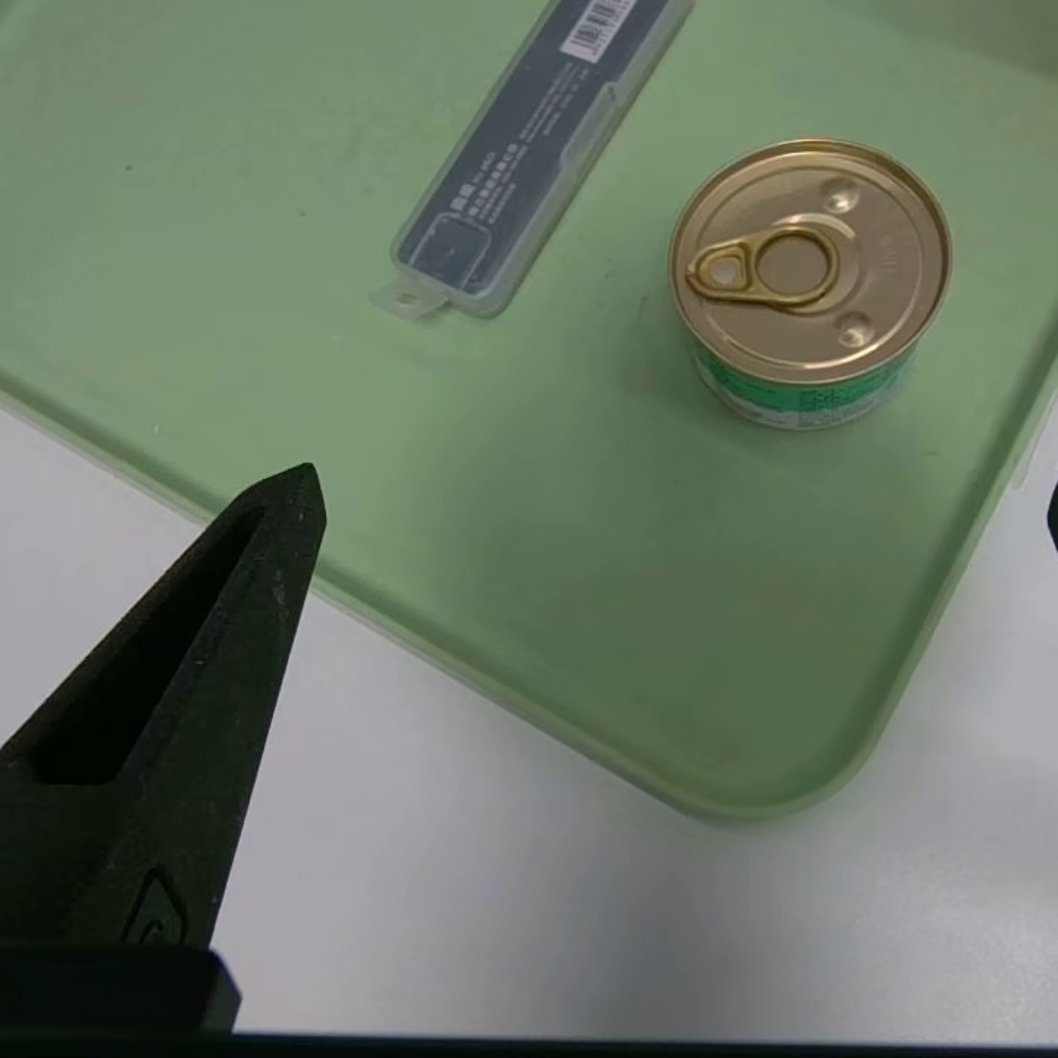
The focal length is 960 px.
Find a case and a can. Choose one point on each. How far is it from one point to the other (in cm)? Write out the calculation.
Case: at (534, 149), depth ~ 27.4 cm
Can: at (808, 279), depth ~ 22.9 cm
Offset in the image plane ~ 8.5 cm
Depth offset = 27.4 - 22.9 = 4.5 cm
Total distance = sqrt(offset in the image plane**2 + depth offset**2) = sqrt(8.5**2 + 4.5**2) = 9.6 cm
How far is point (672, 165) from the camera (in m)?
0.28
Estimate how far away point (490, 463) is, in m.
0.27
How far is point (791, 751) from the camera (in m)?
0.23
